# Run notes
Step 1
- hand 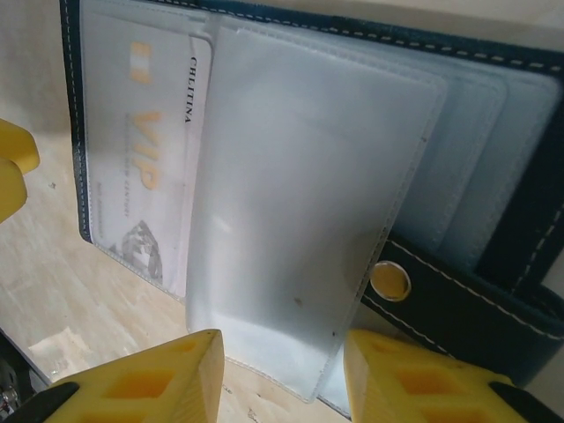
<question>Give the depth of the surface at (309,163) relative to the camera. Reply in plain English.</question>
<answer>Its depth is about 0.082 metres.</answer>
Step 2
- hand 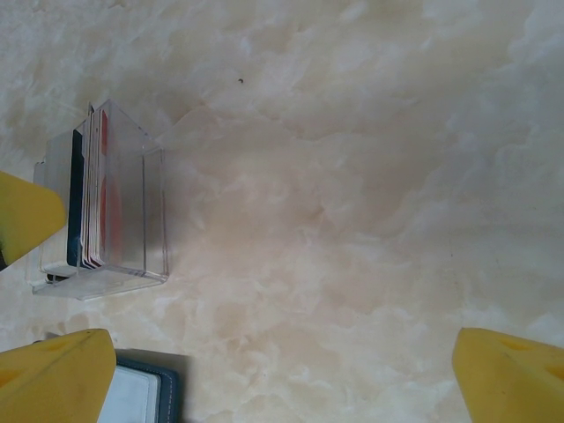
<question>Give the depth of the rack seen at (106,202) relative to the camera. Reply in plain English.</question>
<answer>That's 0.189 metres.</answer>
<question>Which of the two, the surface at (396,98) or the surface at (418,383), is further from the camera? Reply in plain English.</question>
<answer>I'd go with the surface at (396,98).</answer>
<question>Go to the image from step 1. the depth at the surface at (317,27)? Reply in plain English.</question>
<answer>I'd estimate 0.078 metres.</answer>
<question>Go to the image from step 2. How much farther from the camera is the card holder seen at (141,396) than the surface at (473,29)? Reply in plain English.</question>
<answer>The card holder seen at (141,396) is 0.034 metres farther back.</answer>
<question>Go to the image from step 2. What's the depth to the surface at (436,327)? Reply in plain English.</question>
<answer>Maybe 0.161 metres.</answer>
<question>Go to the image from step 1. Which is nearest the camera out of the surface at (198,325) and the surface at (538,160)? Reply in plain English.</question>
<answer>The surface at (538,160), it seems.</answer>
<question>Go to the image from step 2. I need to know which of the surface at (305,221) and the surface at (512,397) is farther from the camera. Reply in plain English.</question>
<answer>Probably the surface at (305,221).</answer>
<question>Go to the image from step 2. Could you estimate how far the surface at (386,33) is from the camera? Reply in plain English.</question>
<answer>It's about 0.202 metres away.</answer>
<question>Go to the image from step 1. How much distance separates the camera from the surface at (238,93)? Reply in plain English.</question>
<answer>Somewhere near 0.089 metres.</answer>
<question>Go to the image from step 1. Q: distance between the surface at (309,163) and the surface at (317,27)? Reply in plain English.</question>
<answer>Close to 0.031 metres.</answer>
